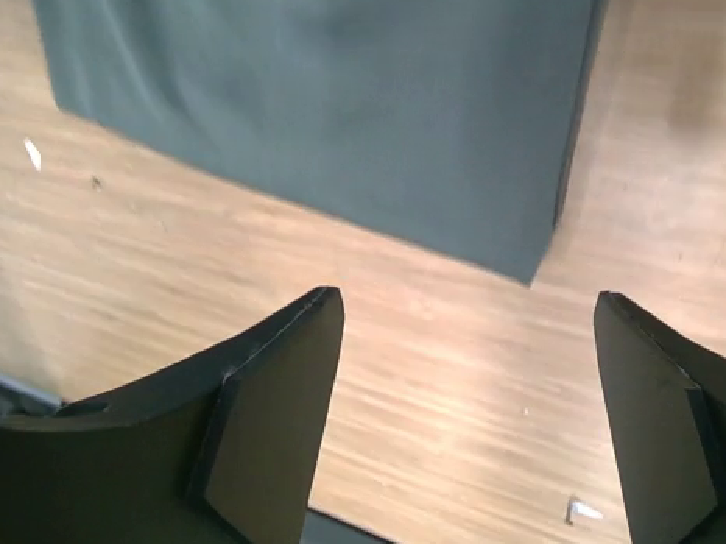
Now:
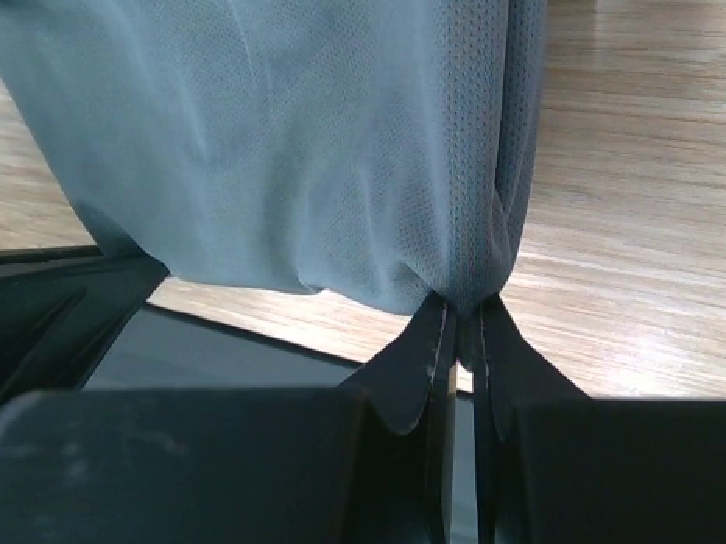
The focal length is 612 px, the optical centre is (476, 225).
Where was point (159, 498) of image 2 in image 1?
on the gripper
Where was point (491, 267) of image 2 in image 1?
moved
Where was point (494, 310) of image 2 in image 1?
on the gripper
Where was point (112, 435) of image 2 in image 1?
on the gripper
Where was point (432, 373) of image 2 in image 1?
on the gripper
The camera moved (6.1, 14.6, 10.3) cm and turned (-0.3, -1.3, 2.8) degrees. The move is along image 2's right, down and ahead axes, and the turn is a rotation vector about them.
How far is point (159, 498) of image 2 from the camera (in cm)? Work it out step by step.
Match in image 1: it moves with the camera, so can't triangulate
Depth by eye ≈ 3.1 cm
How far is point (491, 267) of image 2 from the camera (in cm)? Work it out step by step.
Match in image 1: it moved, so can't triangulate
Depth by eye ≈ 13.3 cm
